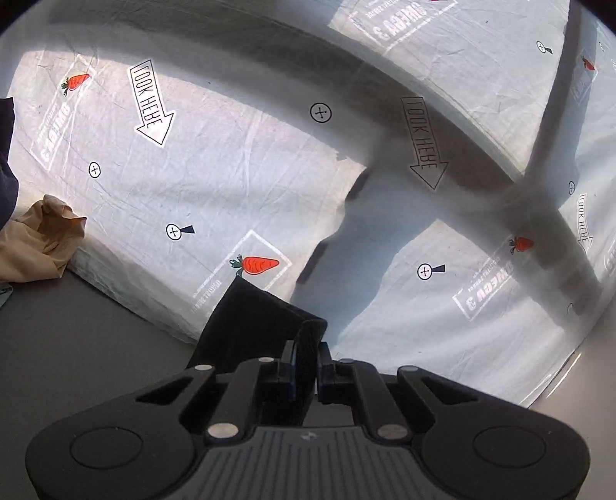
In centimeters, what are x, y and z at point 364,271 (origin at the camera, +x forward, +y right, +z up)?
(44.3, 9.0, 1.2)

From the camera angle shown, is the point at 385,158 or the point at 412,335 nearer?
the point at 385,158

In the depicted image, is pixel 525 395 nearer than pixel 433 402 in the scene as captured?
No

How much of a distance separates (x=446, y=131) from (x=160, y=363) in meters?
0.558

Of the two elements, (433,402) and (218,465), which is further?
(433,402)

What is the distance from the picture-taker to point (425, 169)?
38.0cm

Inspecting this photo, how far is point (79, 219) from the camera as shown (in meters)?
0.400

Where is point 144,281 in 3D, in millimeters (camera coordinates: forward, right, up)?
(450, -287, -4)

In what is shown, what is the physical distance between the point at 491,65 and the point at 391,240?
385mm

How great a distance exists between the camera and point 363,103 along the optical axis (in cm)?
34.0

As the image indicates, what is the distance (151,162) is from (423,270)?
18.32 inches

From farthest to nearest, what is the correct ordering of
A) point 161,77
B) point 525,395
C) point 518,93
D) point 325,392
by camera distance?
point 525,395 → point 518,93 → point 161,77 → point 325,392

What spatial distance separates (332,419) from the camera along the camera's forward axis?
18.32 inches

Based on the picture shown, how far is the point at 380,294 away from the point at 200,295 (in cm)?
30.1

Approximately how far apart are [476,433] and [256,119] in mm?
402

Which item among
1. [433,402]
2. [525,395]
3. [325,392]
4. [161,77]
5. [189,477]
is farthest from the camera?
[525,395]

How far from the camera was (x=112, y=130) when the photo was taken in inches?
13.07

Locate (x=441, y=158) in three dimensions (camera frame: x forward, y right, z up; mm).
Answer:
(374, 202, 183)

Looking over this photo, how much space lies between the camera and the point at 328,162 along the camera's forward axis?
0.374m

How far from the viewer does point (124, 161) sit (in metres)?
0.359

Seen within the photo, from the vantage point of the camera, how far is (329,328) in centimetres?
48.1

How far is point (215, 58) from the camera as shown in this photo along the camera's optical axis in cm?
29.9

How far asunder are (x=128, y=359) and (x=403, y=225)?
0.457m
